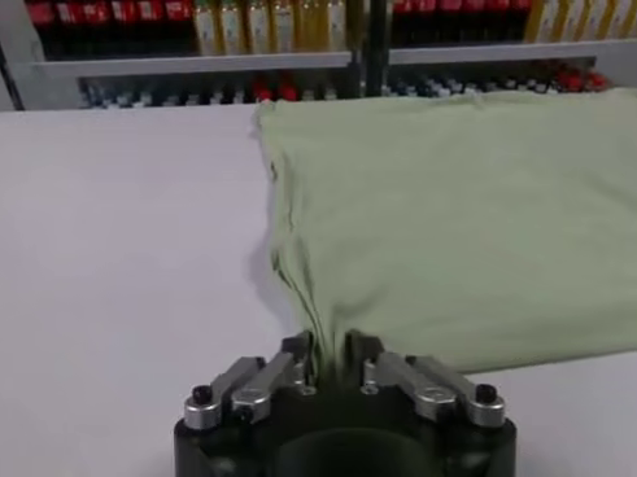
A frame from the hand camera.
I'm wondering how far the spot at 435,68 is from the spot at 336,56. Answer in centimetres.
approx. 46.7 cm
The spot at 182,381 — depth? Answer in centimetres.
approx. 22.8 cm
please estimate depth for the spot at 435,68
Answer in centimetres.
approx. 151.7 cm
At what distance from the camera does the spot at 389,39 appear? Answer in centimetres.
approx. 117.0 cm
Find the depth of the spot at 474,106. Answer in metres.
approx. 0.558 m
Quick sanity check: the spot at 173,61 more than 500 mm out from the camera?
yes
